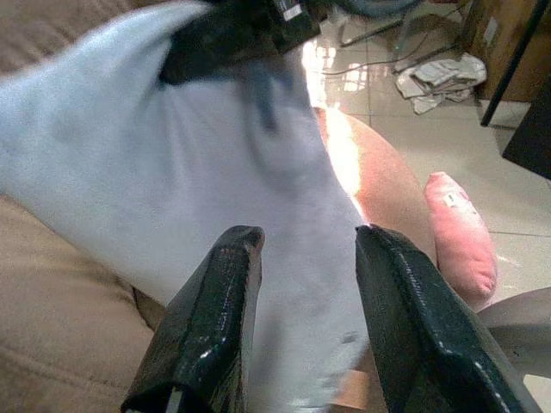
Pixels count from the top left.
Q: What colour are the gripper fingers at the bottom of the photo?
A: The gripper fingers are black.
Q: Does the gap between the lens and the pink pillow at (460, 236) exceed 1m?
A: No.
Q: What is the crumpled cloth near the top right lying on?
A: The tiled floor
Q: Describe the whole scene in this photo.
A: Two gripper fingers point towards a pale, blurry piece of fabric, with a brown padded surface on the left. Another dark gripper-like device is at the top, touching the fabric. On the right there is a shiny tiled floor with a crumpled cloth on it, and a pink cushion-like object is nearby.
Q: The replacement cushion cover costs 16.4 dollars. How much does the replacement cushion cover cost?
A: 16.4 dollars
